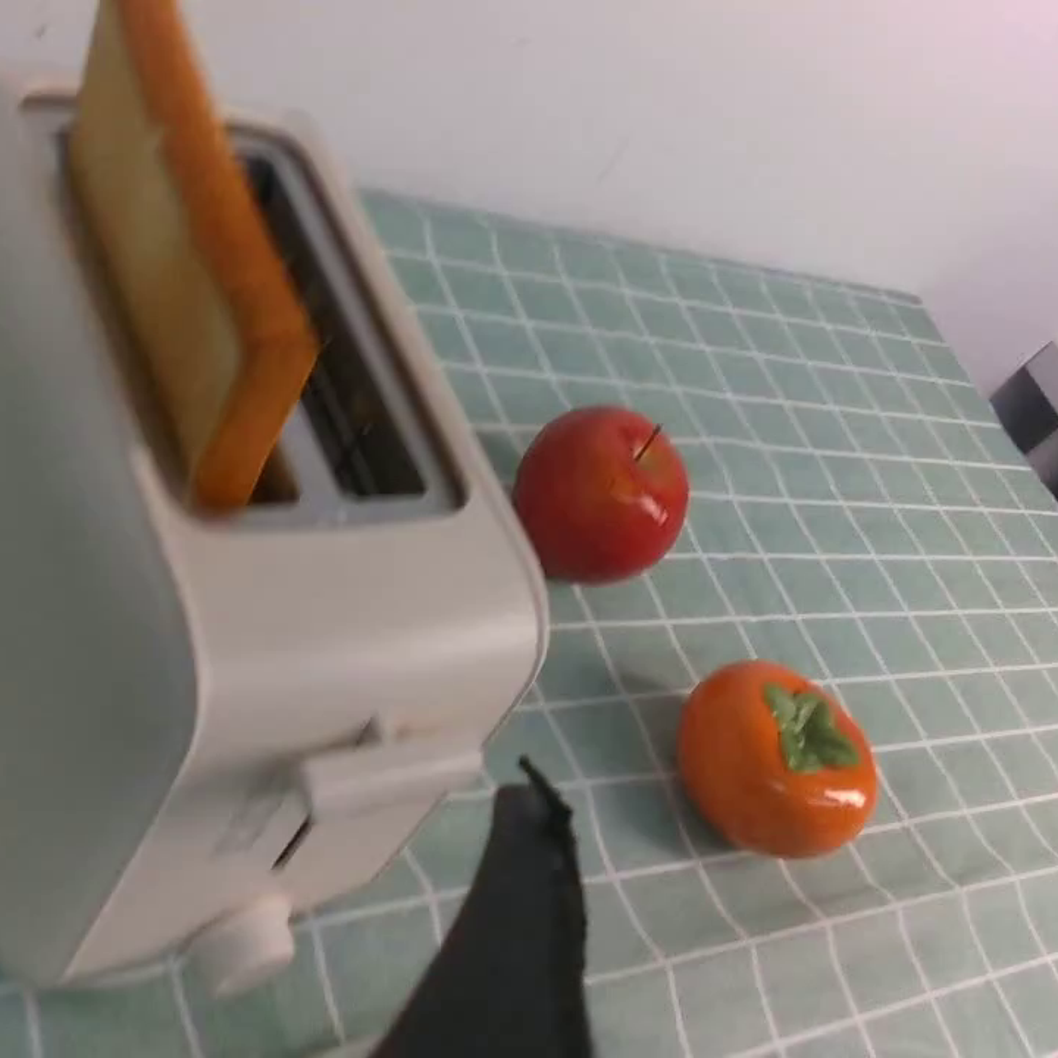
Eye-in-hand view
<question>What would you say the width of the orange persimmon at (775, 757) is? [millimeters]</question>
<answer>89mm.</answer>
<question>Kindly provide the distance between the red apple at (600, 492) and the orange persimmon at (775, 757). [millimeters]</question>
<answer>134mm.</answer>
